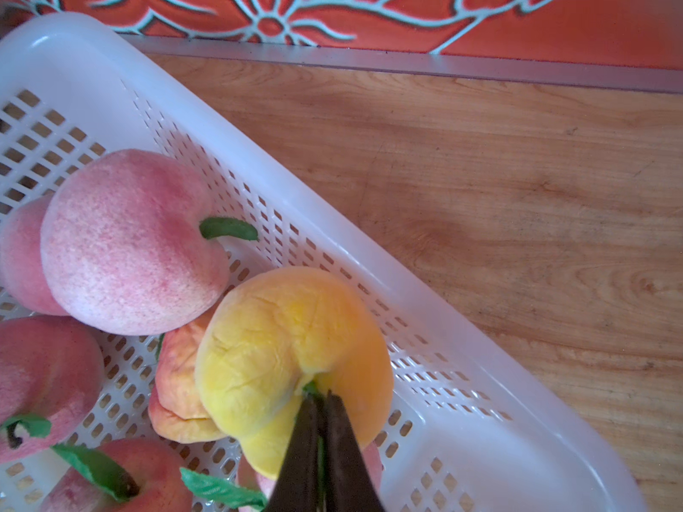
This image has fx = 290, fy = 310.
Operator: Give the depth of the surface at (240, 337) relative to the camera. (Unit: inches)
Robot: 3.8 inches
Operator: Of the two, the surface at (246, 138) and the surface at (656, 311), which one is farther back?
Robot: the surface at (656, 311)
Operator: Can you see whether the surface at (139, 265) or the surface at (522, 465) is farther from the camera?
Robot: the surface at (522, 465)
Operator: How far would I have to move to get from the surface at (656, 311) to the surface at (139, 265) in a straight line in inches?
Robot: 12.7 inches
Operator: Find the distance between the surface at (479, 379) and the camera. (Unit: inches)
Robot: 4.6 inches
